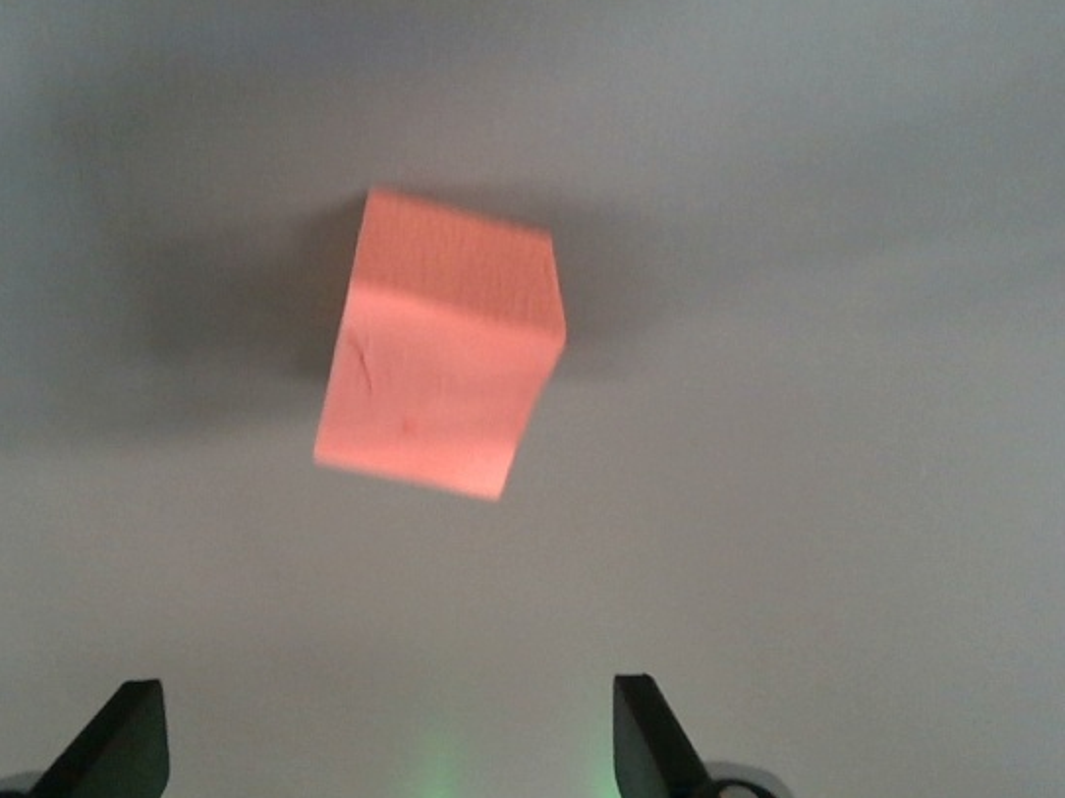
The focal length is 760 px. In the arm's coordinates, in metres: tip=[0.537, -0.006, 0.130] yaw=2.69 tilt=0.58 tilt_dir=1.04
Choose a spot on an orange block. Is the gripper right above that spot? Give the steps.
Orange block: pixel (441, 344)
Where the gripper would land: (414, 443)
Error right in the image ~ 0.008 m
Error up in the image ~ 0.034 m
Image right, in the arm's axes = (cos(yaw), sin(yaw)) = (cos(2.69), sin(2.69)) = (-0.900, 0.436)
Image up, in the arm's axes = (-sin(yaw), cos(yaw)) = (-0.436, -0.900)
Move = error right * image right + error up * image up = 0.008 * (-0.900, 0.436) + 0.034 * (-0.436, -0.900) = (-0.022, -0.027) m
Goal = tip + move = (0.537, -0.006) + (-0.022, -0.027) = (0.515, -0.033) m
Length of the move = sqrt((-0.022)**2 + (-0.027)**2) = 0.035 m
Lined up (within 0.02 m)? 0.035 >= 0.02, so no
